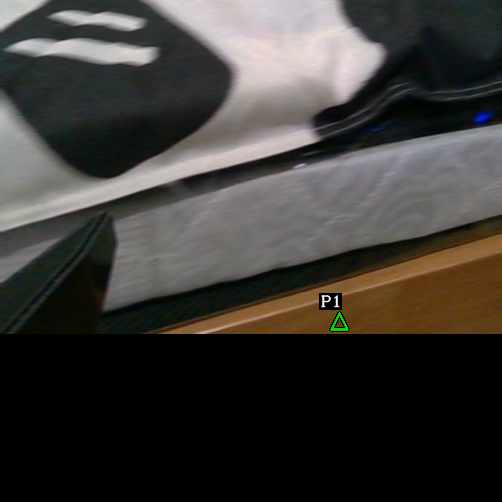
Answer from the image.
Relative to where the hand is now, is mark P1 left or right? right
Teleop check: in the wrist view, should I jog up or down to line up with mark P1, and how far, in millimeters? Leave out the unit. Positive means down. +112
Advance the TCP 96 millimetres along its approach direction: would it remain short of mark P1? no
